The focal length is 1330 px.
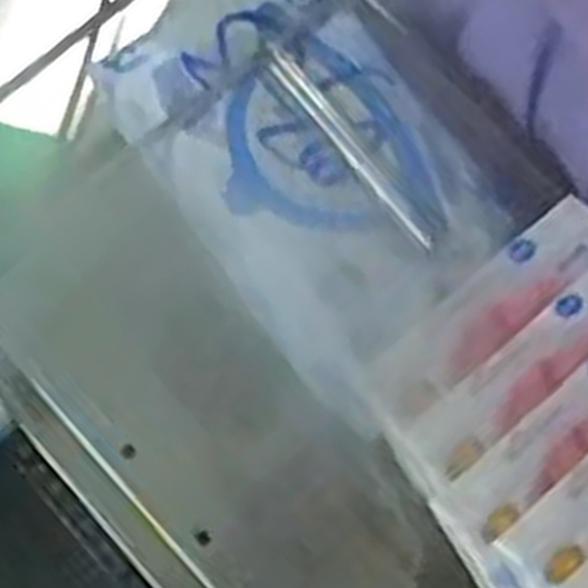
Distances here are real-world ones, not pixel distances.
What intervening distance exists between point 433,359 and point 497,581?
94 millimetres

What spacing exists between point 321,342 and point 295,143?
0.268 feet

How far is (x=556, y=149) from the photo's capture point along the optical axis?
55.1cm

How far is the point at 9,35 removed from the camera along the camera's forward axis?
74.2 cm

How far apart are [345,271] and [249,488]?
12.4cm

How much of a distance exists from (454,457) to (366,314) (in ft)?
0.210

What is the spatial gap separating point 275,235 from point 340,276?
0.103ft

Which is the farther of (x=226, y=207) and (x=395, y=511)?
(x=395, y=511)

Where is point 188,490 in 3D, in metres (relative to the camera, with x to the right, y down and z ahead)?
(-0.047, 0.087, 0.587)

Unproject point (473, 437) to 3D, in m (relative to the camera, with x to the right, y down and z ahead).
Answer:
(0.068, 0.055, 0.517)

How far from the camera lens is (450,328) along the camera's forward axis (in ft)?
1.713

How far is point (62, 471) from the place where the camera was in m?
0.656

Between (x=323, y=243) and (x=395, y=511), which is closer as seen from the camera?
(x=323, y=243)

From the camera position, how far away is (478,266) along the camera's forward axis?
526mm

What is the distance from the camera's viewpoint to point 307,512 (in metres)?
0.588

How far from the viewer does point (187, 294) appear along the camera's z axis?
603mm

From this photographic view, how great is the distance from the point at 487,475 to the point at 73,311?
0.203 metres

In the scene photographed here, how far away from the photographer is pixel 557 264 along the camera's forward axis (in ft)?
1.735

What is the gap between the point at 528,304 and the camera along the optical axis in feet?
1.726

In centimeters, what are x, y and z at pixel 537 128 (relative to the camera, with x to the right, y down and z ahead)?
(10.0, -6.8, 55.7)
